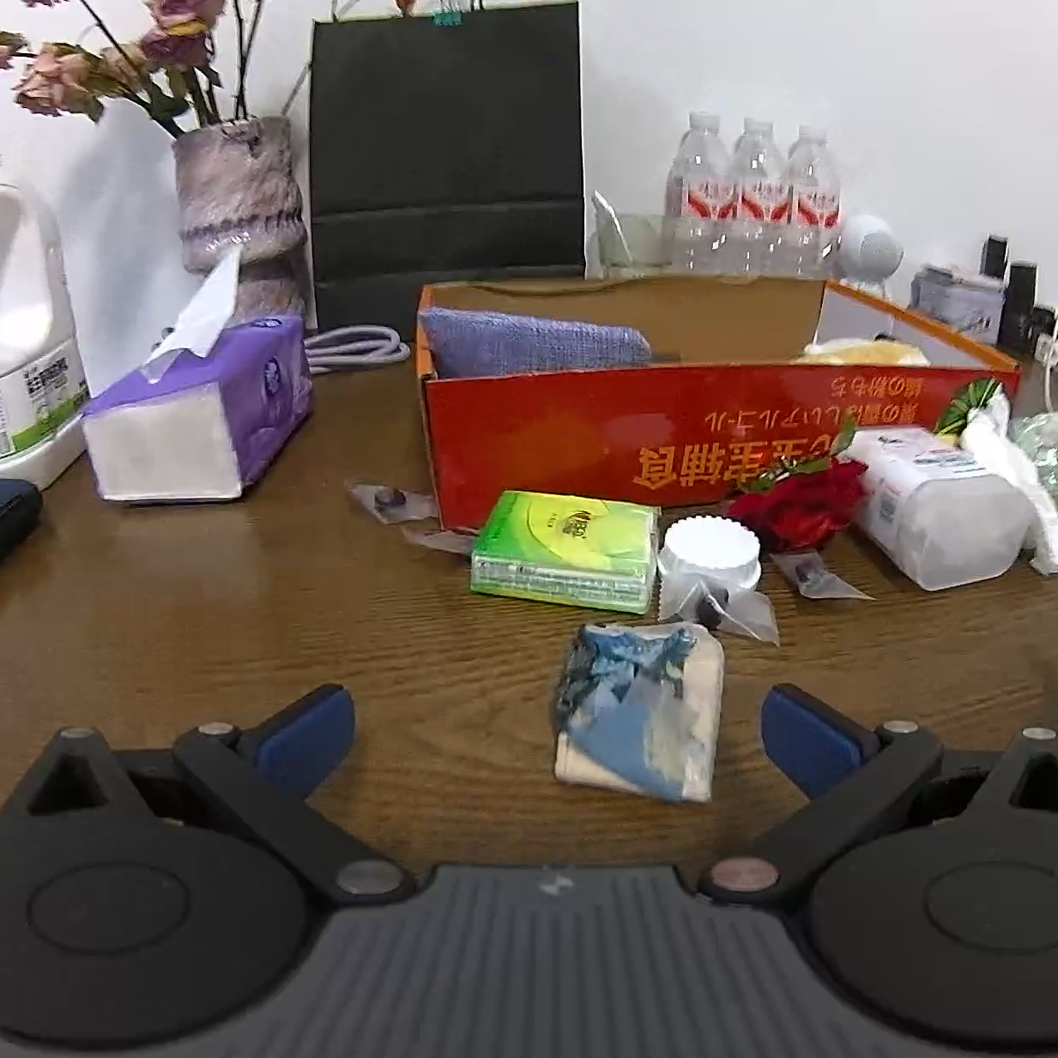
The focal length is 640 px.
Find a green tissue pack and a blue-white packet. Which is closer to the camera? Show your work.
Green tissue pack: at (566, 548), depth ≈ 23.3 cm
Blue-white packet: at (638, 713), depth ≈ 16.9 cm
Depths: 16.9 < 23.3
Answer: blue-white packet
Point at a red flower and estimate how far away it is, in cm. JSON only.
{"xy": [806, 506], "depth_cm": 24.1}
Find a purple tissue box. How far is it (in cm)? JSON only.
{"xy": [196, 411], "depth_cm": 28.1}
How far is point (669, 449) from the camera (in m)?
0.27
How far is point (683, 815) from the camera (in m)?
0.16
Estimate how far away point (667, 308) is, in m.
0.47
